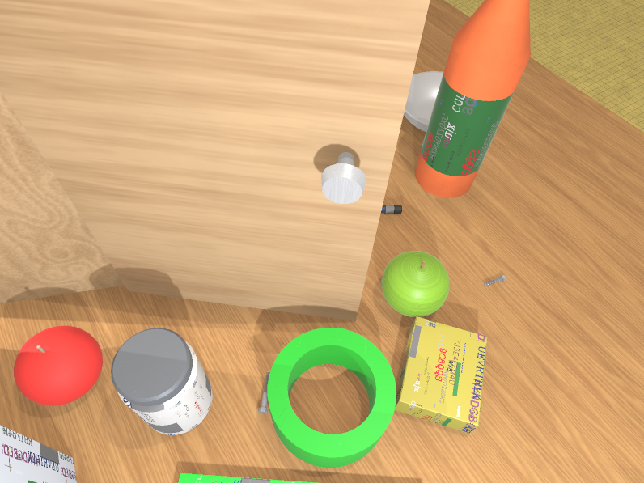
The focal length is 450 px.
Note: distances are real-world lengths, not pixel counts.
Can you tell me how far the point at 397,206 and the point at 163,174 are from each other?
311mm

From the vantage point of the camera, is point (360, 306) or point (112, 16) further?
point (360, 306)

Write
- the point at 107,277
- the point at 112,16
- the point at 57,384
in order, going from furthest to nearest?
1. the point at 107,277
2. the point at 57,384
3. the point at 112,16

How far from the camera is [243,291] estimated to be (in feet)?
1.483

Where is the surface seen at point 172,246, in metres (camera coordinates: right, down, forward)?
(-0.131, 0.004, 0.399)

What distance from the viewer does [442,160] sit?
53.6cm

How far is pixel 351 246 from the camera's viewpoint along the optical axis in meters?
0.365

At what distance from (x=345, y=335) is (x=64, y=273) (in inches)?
11.27

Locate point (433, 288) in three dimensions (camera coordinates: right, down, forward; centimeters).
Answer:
(10.7, 4.5, 43.8)

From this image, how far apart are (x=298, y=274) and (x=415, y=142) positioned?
321 millimetres

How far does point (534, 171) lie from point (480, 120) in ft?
0.608

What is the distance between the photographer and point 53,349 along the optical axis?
38.3 cm

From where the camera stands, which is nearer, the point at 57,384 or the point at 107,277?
the point at 57,384

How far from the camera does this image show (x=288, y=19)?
21.8 cm

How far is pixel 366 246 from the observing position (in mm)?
363

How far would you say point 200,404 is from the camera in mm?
386

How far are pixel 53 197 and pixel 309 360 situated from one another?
10.24 inches

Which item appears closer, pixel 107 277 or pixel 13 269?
pixel 13 269

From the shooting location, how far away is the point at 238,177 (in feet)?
1.034

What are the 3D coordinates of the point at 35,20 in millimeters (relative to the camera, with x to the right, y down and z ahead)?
(-149, -115, 236)

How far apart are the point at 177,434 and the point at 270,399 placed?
0.325 feet

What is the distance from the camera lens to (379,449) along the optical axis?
40.7cm

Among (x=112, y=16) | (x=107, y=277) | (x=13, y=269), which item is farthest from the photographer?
(x=107, y=277)
